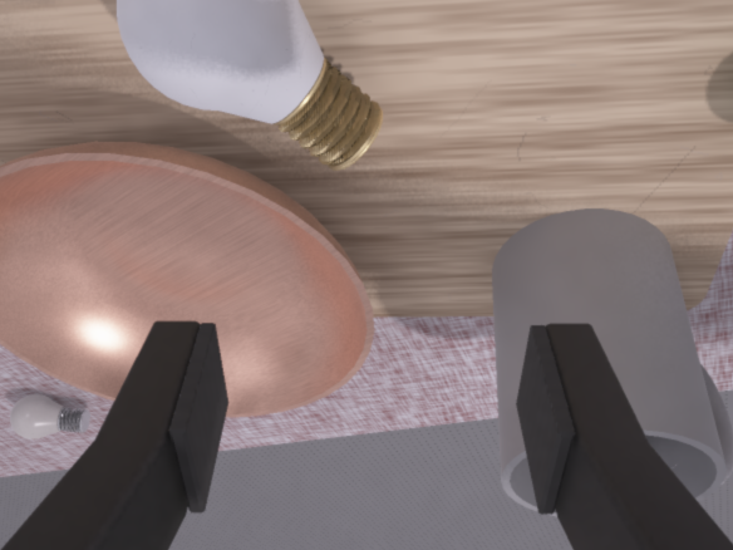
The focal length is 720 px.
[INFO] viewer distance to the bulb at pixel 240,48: 7.2 inches.
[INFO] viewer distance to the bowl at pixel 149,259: 12.5 inches.
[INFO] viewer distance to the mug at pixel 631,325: 9.6 inches.
